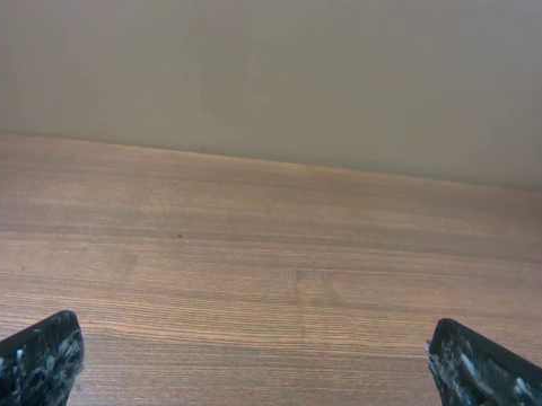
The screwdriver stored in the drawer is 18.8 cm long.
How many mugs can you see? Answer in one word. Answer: Zero
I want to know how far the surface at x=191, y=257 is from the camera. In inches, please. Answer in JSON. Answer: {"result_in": 15.0}
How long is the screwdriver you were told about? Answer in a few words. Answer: 18.8 cm long
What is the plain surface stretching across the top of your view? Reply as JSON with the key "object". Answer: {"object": "wall"}
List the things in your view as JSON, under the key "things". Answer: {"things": ["pale wall", "brown wood-grain surface", "two dark gripper fingertips"]}
